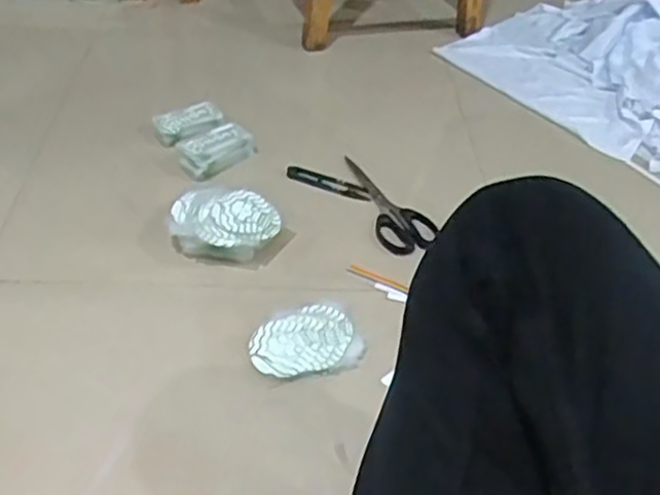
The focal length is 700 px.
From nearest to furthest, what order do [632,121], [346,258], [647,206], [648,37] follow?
[346,258], [647,206], [632,121], [648,37]

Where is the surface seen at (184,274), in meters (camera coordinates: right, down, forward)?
(-0.160, 0.030, 0.771)

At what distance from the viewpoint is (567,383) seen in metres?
0.408

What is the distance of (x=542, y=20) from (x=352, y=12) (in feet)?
1.150

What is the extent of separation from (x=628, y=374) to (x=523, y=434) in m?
0.071

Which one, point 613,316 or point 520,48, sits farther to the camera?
point 520,48

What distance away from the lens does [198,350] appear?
685 millimetres

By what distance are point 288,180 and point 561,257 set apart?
513mm

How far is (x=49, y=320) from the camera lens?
0.713 metres

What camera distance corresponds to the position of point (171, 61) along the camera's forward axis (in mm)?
1231

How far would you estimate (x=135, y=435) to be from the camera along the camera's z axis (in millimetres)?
617

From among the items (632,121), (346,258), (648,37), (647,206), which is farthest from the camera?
(648,37)

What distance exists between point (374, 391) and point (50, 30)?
0.863 metres

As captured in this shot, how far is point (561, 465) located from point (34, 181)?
732 millimetres

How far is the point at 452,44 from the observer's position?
119.6cm

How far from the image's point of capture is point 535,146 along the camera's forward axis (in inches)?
40.82

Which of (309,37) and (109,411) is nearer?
(109,411)

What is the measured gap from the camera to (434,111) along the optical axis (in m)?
1.078

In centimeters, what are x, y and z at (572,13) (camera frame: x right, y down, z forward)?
(43.6, -42.2, 126.2)

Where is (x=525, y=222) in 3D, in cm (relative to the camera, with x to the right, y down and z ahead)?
(12.6, -1.6, 45.0)

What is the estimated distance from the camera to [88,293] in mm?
750

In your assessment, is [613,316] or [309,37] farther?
[309,37]

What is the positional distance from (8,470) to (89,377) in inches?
4.17
